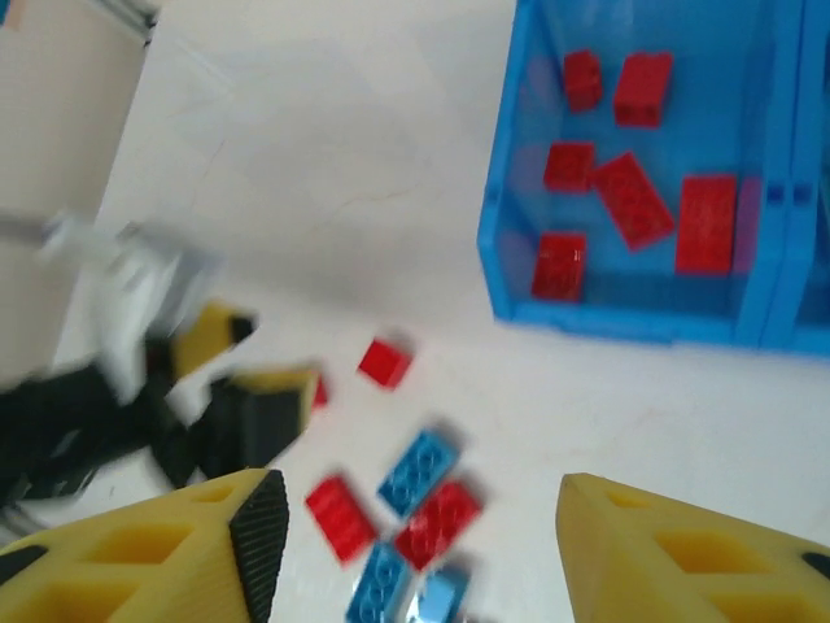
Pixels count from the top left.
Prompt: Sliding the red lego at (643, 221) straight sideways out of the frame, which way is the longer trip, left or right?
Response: left

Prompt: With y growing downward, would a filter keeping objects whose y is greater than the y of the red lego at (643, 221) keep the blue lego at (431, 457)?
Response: yes

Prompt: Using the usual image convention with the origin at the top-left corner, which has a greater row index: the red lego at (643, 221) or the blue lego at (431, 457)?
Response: the blue lego

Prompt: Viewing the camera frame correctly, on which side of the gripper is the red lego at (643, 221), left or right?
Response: right

